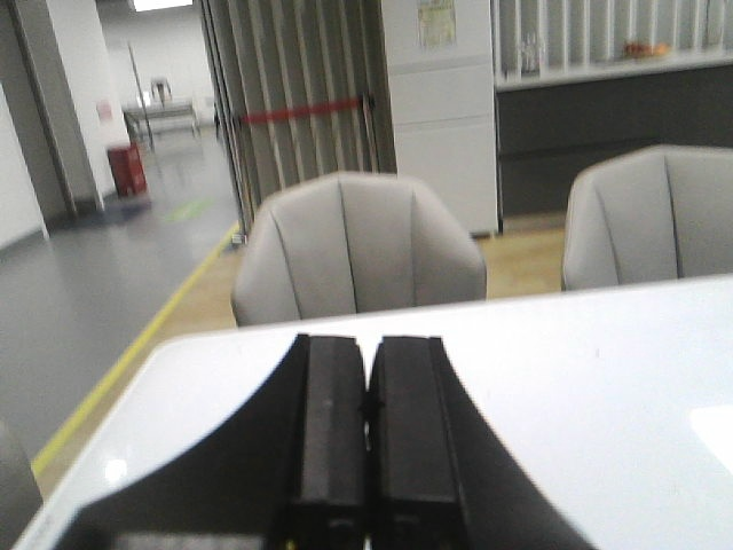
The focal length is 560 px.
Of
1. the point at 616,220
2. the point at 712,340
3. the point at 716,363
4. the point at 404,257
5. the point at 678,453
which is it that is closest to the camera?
the point at 678,453

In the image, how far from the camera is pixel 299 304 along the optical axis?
1.109 metres

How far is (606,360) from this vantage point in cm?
70.0

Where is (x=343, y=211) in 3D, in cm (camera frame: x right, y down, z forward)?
(-5.0, -7.9, 115.6)

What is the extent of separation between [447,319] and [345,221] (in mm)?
386

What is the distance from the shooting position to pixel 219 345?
84.8 centimetres

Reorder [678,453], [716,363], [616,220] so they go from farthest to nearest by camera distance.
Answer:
1. [616,220]
2. [716,363]
3. [678,453]

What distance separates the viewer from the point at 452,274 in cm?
107.3

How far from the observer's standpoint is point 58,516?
0.543 meters

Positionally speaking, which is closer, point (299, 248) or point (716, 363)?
point (716, 363)

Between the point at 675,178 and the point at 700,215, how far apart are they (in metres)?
0.082

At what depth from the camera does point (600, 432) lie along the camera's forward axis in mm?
578

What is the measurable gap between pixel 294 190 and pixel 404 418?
110.2cm

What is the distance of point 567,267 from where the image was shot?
37.98 inches

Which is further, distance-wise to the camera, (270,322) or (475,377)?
(270,322)

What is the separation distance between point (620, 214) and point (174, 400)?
816mm

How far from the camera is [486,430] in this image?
0.288 feet

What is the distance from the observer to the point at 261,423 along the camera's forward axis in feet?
0.278

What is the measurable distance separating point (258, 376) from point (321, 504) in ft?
2.313

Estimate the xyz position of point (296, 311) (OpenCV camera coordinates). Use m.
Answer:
(-0.140, 0.121, 1.101)

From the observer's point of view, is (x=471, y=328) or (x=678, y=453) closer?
(x=678, y=453)

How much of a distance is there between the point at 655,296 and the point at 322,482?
884 millimetres

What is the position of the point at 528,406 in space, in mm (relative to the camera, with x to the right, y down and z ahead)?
(180, 175, 632)
